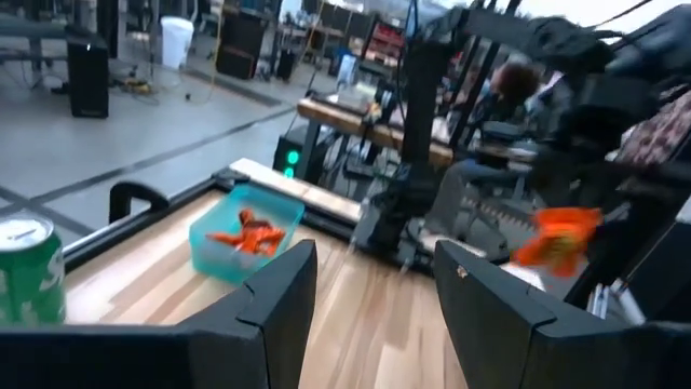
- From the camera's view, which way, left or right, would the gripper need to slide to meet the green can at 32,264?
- Left.
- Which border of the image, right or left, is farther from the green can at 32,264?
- Right.
